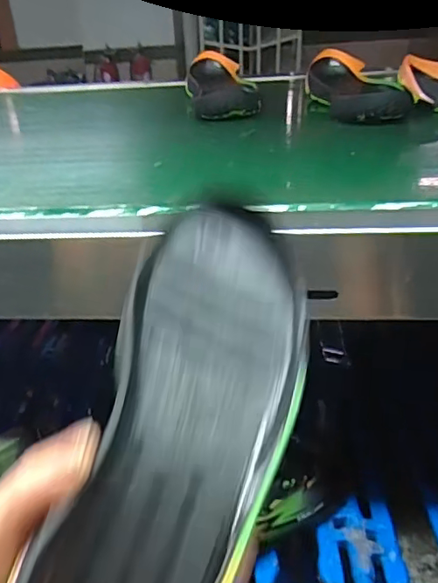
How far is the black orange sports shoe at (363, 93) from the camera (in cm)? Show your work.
Edge pixels: (312, 59), (404, 118)
Actual size across the line of sight ≈ 15.0 cm
Size in the image = √((404 - 312)² + (118 - 59)²) = 109 px
Focal length ≈ 530 px
Depth = focal length × actual size / size in the image = 530 × 15.0 / 109 = 72.9 cm
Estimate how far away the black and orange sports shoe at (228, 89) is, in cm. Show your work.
Edge pixels: (186, 89), (258, 90)
Actual size across the line of sight ≈ 10.9 cm
Size in the image = √((258 - 186)² + (90 - 89)²) = 72 px
Depth = focal length × actual size / size in the image = 530 × 10.9 / 72 = 80.2 cm
